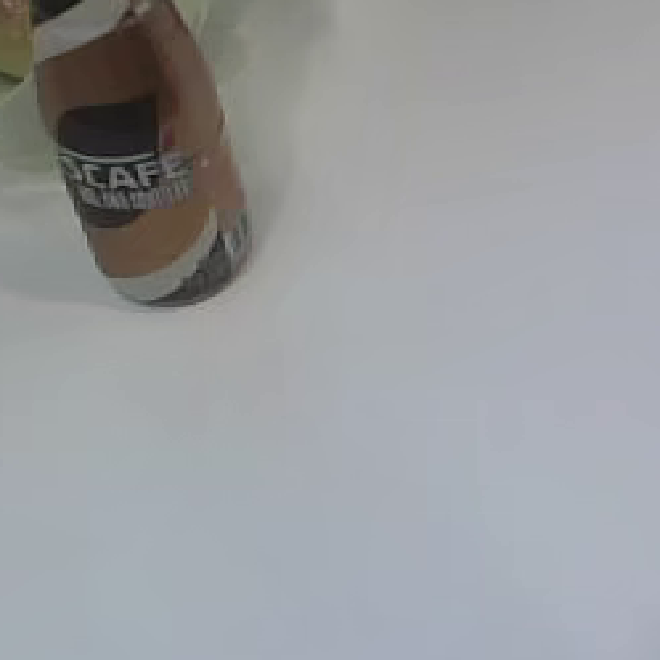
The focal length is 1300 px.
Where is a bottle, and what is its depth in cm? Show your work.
Position in the image: (128, 102)
Edges: (43, 117), (204, 63)
Size in the image = sqrt((204 - 43)^2 + (117 - 63)^2) = 170 px
Actual size: about 5.3 cm
Depth = focal length * actual size / size in the image = 1300 * 5.3 / 170 = 40.5 cm
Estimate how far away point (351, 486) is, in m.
0.414
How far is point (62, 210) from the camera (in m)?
0.507
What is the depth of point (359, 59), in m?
0.550
